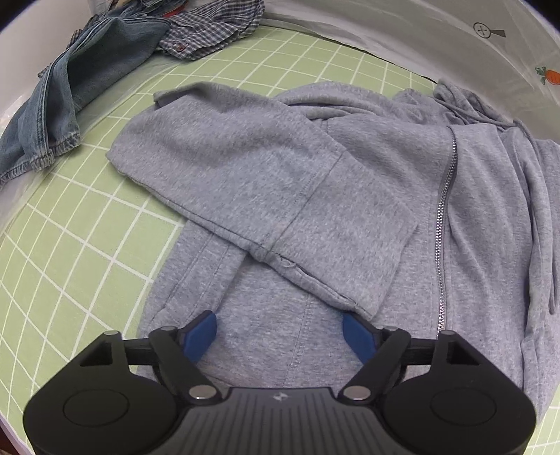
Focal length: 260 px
Relative to the camera, the spot at pixel (195, 270) sits at a depth of 150mm.
Comparing how far the green checked sheet @ (70, 252) and the spot at pixel (378, 90) are from the camera, the farther is the spot at pixel (378, 90).
The zipper @ (445, 217) has a depth from the camera of 168mm.
As far as I can tell, the checked shirt @ (209, 31) is 276mm from the camera.
Between the spot at pixel (221, 445) and the grey zip hoodie @ (350, 217), the lens is nearest to the spot at pixel (221, 445).
Comparing the spot at pixel (385, 239) with the spot at pixel (383, 62), the nearer to the camera is the spot at pixel (385, 239).
